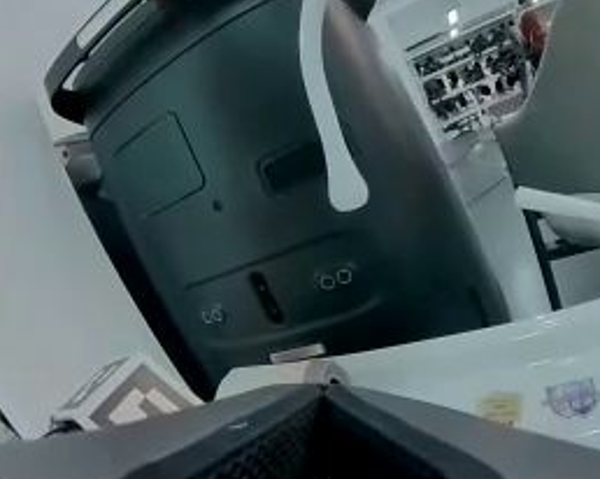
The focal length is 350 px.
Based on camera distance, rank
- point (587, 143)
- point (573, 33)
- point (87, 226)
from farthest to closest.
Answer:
point (87, 226), point (587, 143), point (573, 33)

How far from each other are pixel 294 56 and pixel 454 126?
5526 mm

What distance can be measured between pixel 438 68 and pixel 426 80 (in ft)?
0.924

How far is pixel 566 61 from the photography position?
0.291m

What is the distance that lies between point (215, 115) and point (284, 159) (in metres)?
0.117

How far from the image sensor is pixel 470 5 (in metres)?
4.532

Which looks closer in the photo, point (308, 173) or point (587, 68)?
point (587, 68)

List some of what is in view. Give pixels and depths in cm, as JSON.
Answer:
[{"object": "dark grey machine", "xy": [289, 177], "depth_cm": 45.0}]

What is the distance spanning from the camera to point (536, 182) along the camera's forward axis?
46.3 centimetres

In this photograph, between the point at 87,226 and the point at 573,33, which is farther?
the point at 87,226

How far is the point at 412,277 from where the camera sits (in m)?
0.465

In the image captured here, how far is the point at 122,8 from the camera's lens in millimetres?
381

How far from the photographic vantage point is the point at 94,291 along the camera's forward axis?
0.526m

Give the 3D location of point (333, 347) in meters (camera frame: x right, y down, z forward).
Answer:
(0.049, 0.163, 0.519)

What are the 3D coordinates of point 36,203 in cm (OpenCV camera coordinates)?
(-41.0, -4.9, 48.0)

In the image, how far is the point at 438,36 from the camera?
4948 millimetres

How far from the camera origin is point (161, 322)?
647 mm

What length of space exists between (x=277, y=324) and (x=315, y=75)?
0.400 meters
